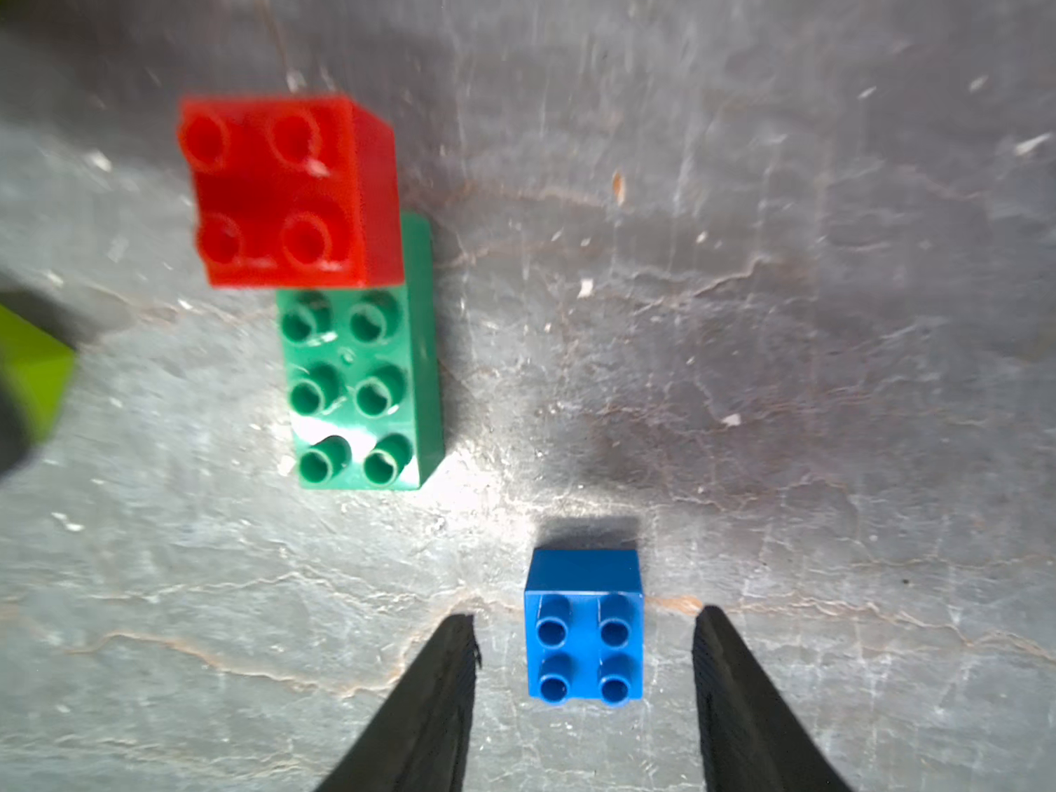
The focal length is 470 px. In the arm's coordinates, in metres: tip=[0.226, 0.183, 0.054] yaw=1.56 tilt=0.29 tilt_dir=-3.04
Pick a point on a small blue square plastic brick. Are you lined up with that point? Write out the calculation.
Small blue square plastic brick: pixel (583, 588)
Spot straight below the gripper: (587, 555)
Gap right in the picture ≈ -0.001 m
Gap up in the picture ≈ -0.005 m
Picture right, in the arm's axes = (cos(yaw), sin(yaw)) = (cos(1.56), sin(1.56)) = (0.011, 1.000)
Picture up, in the arm's axes = (-sin(yaw), cos(yaw)) = (-1.000, 0.011)
Move = gap right · picture right + gap up · picture up = -0.001 · (0.011, 1.000) + (-0.005) · (-1.000, 0.011) = (0.005, -0.001) m
Goal = tip + move = (0.226, 0.183) + (0.005, -0.001) = (0.231, 0.182) m
Distance to move = √(0.005² + (-0.001)²) = 0.005 m
Lined up (within 0.02 m)? 0.005 < 0.02, so yes
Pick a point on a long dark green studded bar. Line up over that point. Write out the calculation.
Long dark green studded bar: pixel (359, 337)
Spot straight below the gripper: (587, 555)
Gap right in the picture ≈ -0.052 m
Gap up in the picture ≈ 0.057 m
Picture right, in the arm's axes = (cos(yaw), sin(yaw)) = (cos(1.56), sin(1.56)) = (0.011, 1.000)
Picture up, in the arm's axes = (-sin(yaw), cos(yaw)) = (-1.000, 0.011)
Move = gap right · picture right + gap up · picture up = -0.052 · (0.011, 1.000) + 0.057 · (-1.000, 0.011) = (-0.058, -0.051) m
Goal = tip + move = (0.226, 0.183) + (-0.058, -0.051) = (0.168, 0.132) m
Distance to move = √((-0.058)² + (-0.051)²) = 0.077 m
Lined up already (within 0.02 m)? 0.077 ≥ 0.02, so no
